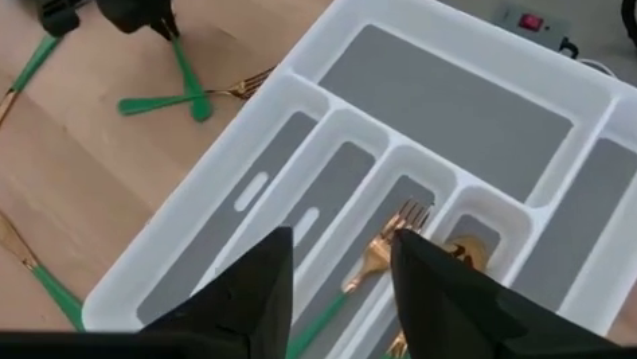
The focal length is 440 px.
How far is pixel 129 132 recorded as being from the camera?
0.43 meters

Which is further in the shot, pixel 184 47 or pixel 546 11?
pixel 546 11

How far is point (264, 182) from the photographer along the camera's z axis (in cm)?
39.2

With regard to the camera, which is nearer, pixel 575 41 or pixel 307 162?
pixel 307 162

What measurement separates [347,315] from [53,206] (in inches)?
11.87

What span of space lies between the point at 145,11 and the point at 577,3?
4.825 feet

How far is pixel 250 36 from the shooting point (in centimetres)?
45.4

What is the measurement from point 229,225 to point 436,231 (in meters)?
0.17

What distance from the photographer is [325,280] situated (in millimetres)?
357

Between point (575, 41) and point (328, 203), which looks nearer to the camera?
point (328, 203)

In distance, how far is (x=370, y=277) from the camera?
35.2 centimetres

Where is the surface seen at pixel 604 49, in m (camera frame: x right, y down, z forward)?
(0.853, -0.391, 1.318)

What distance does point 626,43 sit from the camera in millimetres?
1314

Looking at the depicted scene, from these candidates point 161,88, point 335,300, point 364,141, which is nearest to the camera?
point 335,300

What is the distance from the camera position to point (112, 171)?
42.2cm

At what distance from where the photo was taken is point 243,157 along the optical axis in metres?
0.39

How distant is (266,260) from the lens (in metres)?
0.08

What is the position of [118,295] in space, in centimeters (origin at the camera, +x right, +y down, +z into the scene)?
(-16.1, 9.3, 34.7)

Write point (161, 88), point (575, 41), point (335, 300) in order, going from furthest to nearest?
point (575, 41) > point (161, 88) > point (335, 300)

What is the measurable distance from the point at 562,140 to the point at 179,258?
339 mm

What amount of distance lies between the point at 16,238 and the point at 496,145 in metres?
0.45

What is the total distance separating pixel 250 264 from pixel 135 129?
1.308 ft

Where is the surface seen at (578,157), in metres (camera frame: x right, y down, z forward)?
(0.190, -0.016, 0.325)
